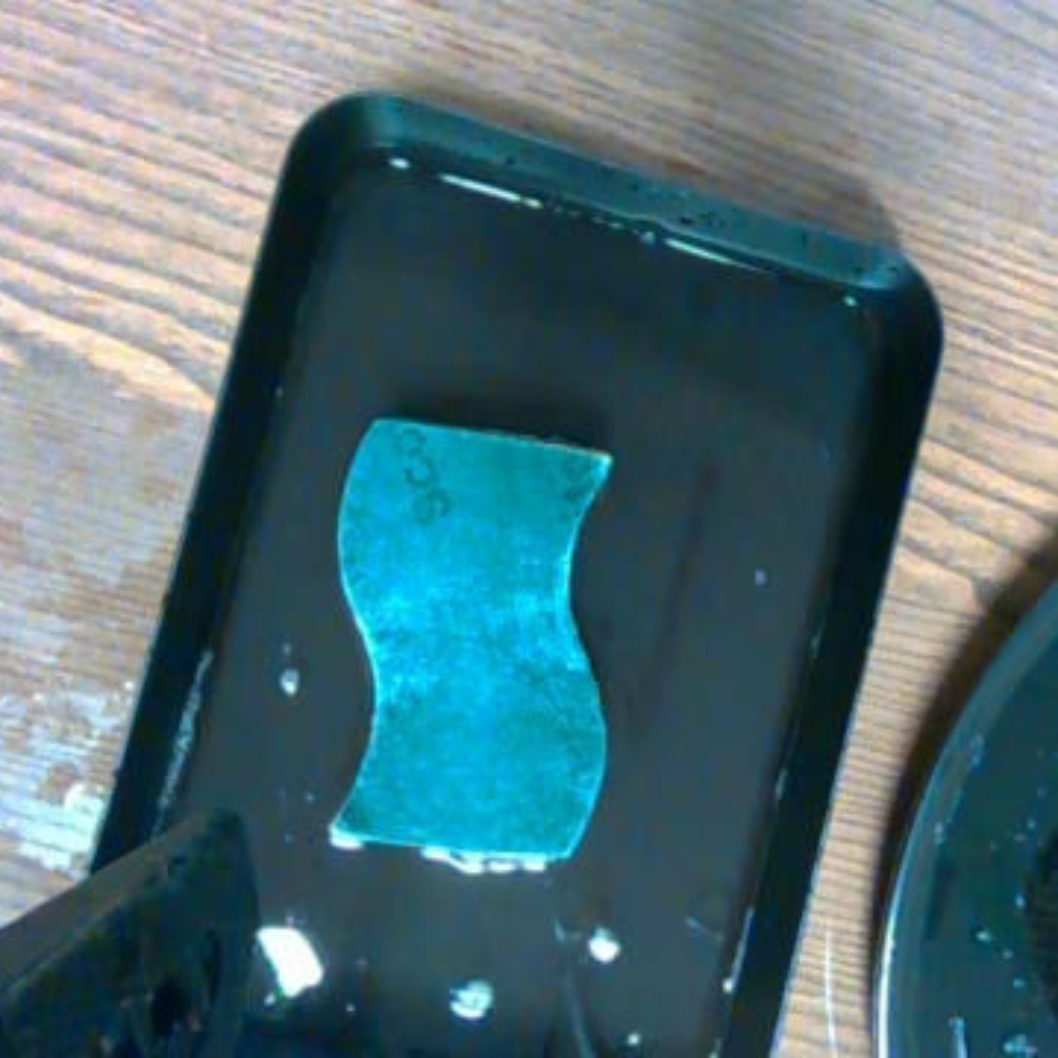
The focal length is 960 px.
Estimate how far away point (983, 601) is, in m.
0.318
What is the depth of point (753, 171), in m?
0.309
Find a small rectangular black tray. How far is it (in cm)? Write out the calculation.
Location: (515, 292)
Edges: (185, 534), (848, 716)
Size in the image = √((848 − 185)² + (716 − 534)²) = 688 px
Real size ≈ 19.5 cm
Distance = focal length × real size ÷ size in the image = 960 × 19.5 ÷ 688 = 27.2 cm
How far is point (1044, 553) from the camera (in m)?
0.322
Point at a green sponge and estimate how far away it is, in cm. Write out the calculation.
Location: (465, 501)
Edges: (467, 852), (475, 432)
Size in the image = √((475 − 467)² + (852 − 432)²) = 420 px
Real size ≈ 11.9 cm
Distance = focal length × real size ÷ size in the image = 960 × 11.9 ÷ 420 = 27.2 cm
